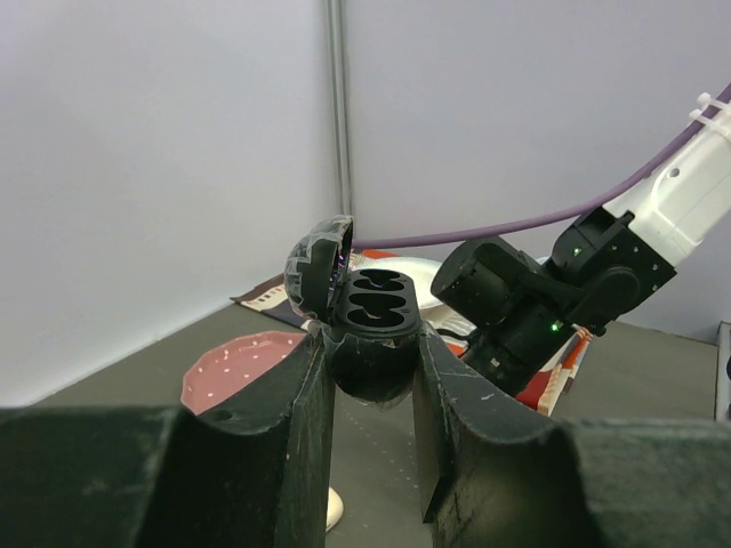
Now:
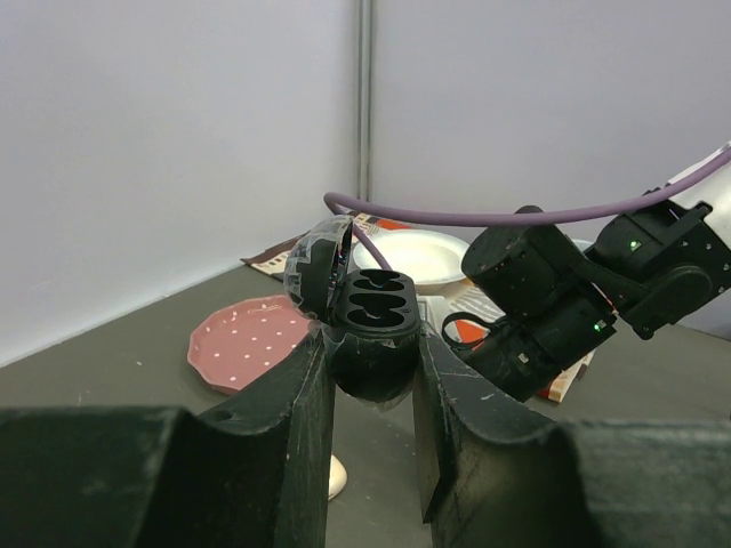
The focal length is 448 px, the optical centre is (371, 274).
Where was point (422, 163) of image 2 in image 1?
[401, 193]
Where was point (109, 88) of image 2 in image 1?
[94, 144]
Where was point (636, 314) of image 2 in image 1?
moved
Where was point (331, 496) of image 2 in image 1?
[329, 524]
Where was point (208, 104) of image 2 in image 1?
[190, 151]
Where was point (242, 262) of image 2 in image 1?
[232, 300]
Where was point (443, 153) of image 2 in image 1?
[421, 182]
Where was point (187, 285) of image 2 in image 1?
[179, 328]
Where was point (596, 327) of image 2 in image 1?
moved
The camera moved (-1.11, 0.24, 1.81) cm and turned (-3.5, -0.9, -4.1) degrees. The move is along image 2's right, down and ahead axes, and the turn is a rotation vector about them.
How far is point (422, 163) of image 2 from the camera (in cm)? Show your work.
Match in image 1: (401, 193)
Lens distortion: small
Corrected for the turn = (401, 193) rotated by (3.5, 0.9, 4.1) degrees = (415, 167)
Shift in x = 415 − 422 = -7 px, too small to triangulate
Depth ≈ 90.6 cm
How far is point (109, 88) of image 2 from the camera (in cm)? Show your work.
Match in image 1: (94, 144)
Lens distortion: small
Corrected for the turn = (94, 144) rotated by (3.5, 0.9, 4.1) degrees = (109, 96)
Shift in y = 96 − 88 = 8 px, too small to triangulate
Depth ≈ 55.9 cm
